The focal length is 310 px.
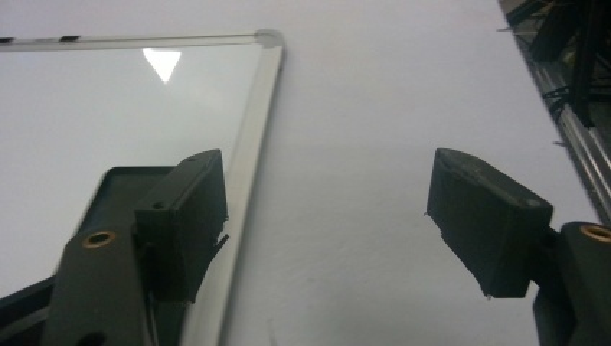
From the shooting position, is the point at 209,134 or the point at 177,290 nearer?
the point at 177,290

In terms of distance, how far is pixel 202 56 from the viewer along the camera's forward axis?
0.878 ft

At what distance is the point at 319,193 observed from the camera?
0.189 metres

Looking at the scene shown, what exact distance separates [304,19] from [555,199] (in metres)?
0.249

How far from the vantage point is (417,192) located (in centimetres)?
18.4

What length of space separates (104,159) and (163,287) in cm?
18.3

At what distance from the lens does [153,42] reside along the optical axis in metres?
0.288

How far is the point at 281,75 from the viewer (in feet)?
0.839

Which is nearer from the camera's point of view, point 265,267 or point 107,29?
point 265,267

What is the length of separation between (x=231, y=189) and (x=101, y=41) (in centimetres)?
23.5

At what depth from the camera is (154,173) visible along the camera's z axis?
7.71 inches

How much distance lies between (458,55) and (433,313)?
7.98 inches

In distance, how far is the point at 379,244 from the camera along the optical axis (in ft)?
0.551

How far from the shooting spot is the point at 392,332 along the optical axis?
0.143m

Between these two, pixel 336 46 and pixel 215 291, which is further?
pixel 336 46

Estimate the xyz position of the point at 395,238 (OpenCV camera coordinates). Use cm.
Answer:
(4.9, 3.6, 16.9)

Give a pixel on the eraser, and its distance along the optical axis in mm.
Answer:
(118, 185), 193 mm

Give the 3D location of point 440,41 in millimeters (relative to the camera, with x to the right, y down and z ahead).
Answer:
(114, -111, 264)
